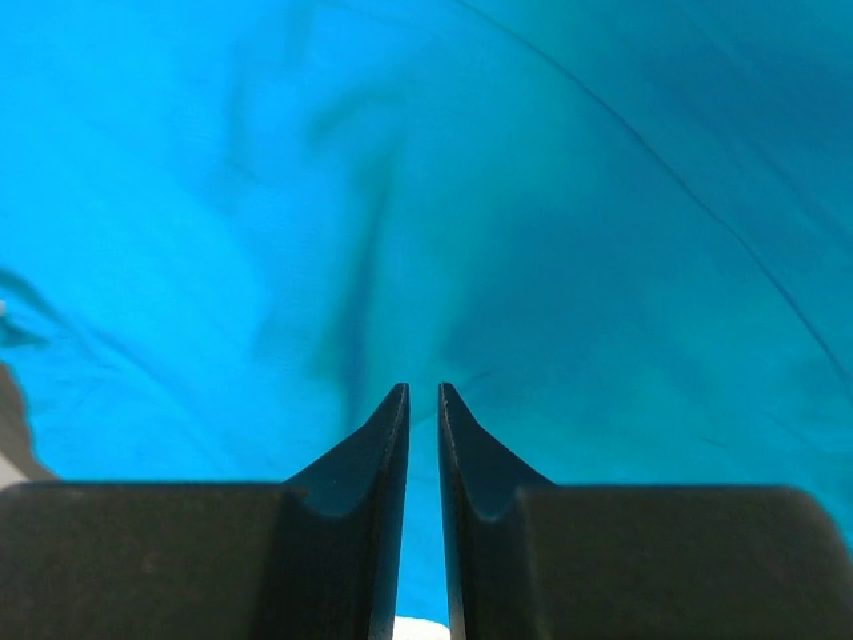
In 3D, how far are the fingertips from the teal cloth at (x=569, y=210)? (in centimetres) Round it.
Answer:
6 centimetres
